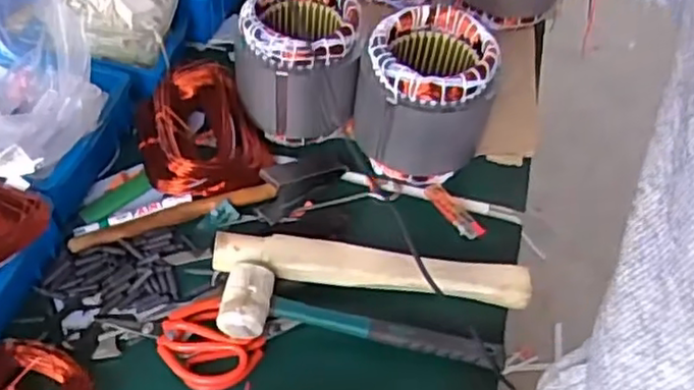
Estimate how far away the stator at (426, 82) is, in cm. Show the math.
Edges: (426, 3), (426, 182)
Real span ≈ 21.0 cm
Span in pixels = 182 - 3 = 179 px
Focal length ≈ 690 px
Depth = focal length * real span / span in pixels = 690 * 21.0 / 179 = 80.9 cm
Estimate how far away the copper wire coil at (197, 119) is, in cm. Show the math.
Edges: (205, 58), (205, 198)
Real span ≈ 17.3 cm
Span in pixels = 198 - 58 = 140 px
Depth = focal length * real span / span in pixels = 690 * 17.3 / 140 = 85.3 cm
